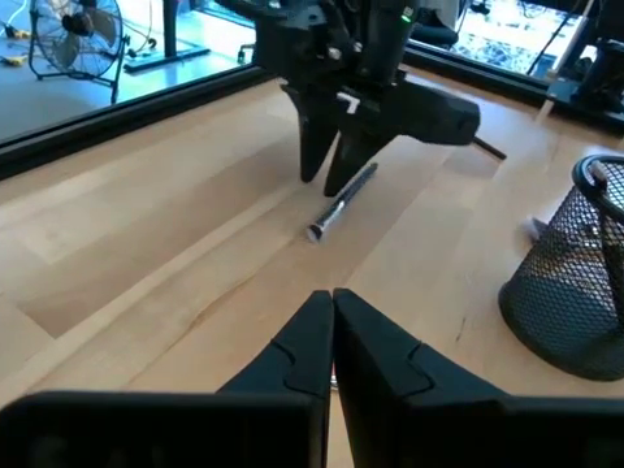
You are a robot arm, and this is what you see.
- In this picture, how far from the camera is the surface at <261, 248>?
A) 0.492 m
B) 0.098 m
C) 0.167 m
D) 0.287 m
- D)
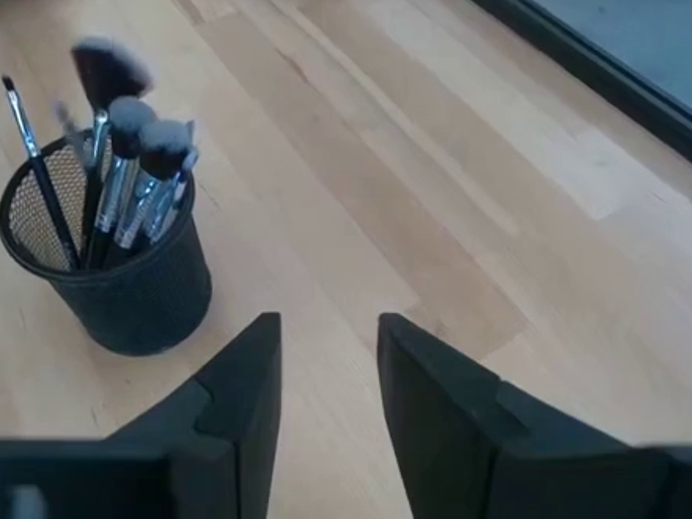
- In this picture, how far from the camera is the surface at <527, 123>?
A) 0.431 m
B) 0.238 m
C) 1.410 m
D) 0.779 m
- A)
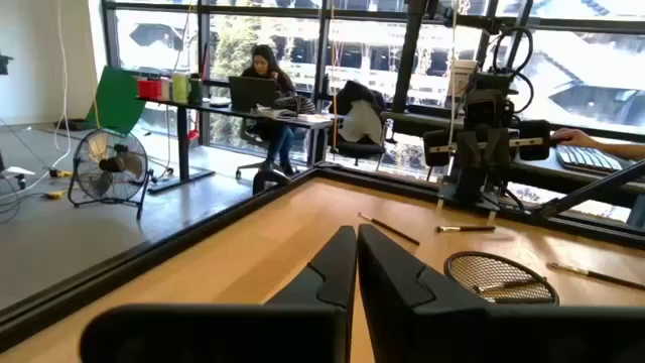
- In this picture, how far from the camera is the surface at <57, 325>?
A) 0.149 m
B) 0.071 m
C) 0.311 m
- C)
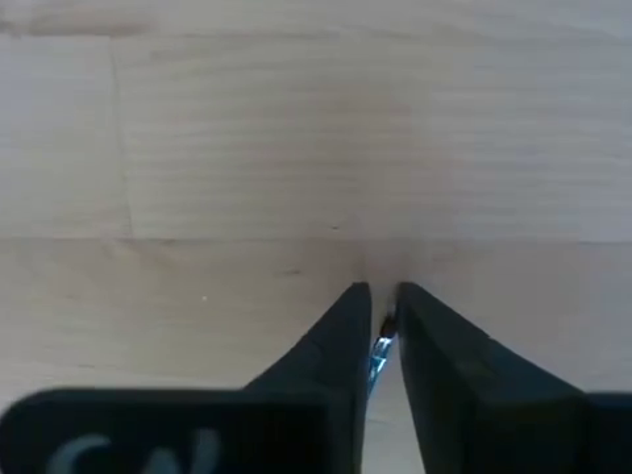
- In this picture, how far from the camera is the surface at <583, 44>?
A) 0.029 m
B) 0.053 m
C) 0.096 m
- C)
